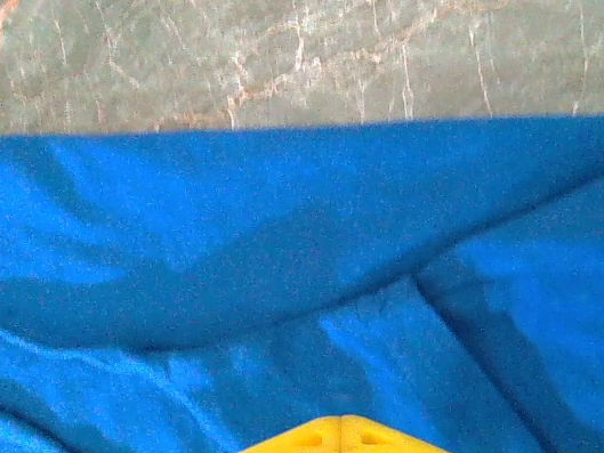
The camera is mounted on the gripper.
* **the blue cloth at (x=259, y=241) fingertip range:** 4 inches.
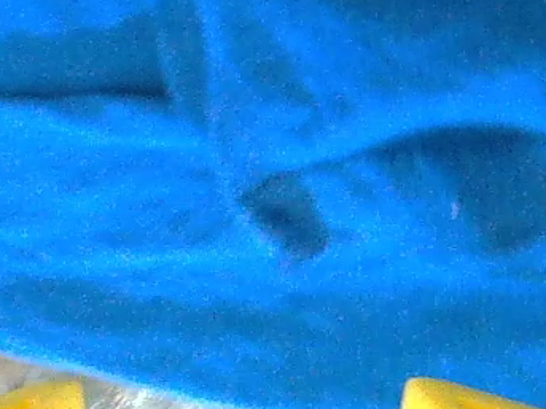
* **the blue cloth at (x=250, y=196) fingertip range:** 2 inches.
